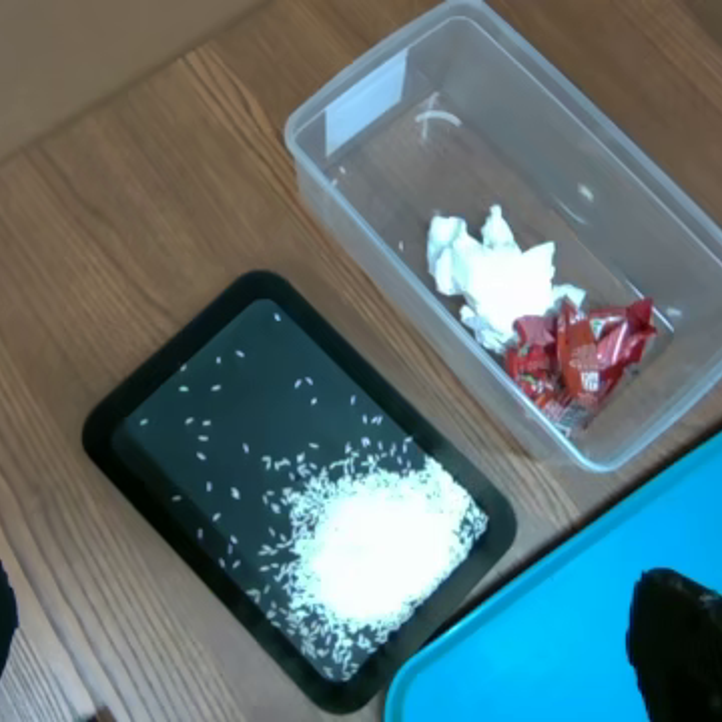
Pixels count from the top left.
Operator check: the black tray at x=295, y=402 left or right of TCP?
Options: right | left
left
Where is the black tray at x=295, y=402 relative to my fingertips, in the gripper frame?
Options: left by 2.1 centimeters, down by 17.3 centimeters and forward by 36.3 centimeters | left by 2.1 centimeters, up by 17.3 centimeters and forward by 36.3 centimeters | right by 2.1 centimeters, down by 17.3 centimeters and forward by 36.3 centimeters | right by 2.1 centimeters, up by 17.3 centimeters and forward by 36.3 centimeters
left by 2.1 centimeters, down by 17.3 centimeters and forward by 36.3 centimeters
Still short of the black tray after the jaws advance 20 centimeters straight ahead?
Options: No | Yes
Yes
